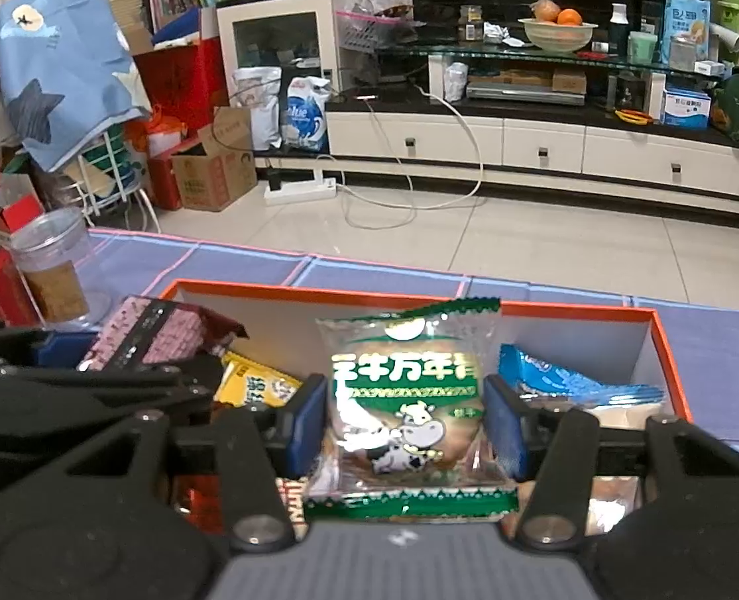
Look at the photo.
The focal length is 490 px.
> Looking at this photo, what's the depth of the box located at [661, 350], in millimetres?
The box located at [661, 350] sits about 210 millimetres away.
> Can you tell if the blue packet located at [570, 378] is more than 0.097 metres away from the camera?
Yes
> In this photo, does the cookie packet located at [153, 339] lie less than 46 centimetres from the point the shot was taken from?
Yes
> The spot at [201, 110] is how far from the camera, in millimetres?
Maybe 1689 millimetres.
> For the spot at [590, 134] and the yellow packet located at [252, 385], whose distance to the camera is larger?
The spot at [590, 134] is deeper.
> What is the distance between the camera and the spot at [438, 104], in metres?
Estimated at 1.411 metres.
